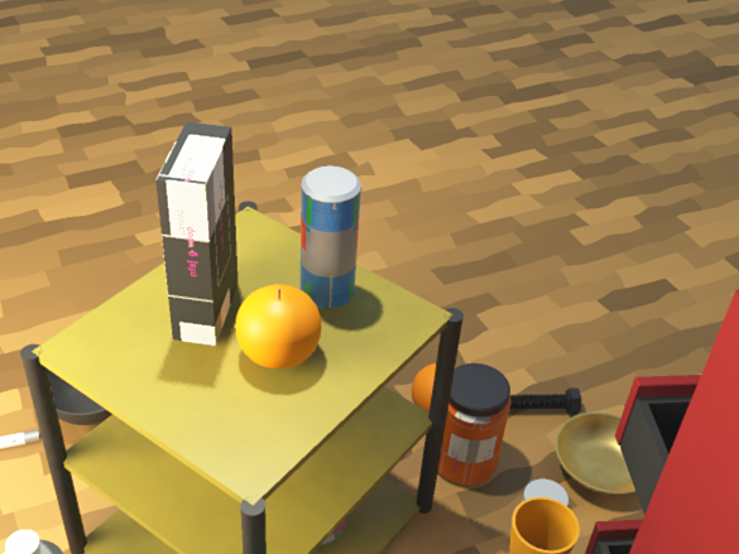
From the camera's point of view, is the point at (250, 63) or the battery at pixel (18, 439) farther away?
The point at (250, 63)

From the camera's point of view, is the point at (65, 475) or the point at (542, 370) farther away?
The point at (542, 370)

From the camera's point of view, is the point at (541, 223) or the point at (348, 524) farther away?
The point at (541, 223)

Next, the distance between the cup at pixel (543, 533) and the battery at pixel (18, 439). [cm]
Roughly 62.3 cm

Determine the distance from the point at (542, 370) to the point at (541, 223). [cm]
Roughly 32.7 cm

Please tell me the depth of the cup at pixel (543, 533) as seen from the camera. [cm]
Roughly 107.6 cm

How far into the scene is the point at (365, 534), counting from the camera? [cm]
Roughly 111.2 cm

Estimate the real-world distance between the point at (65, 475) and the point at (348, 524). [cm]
Roughly 32.0 cm

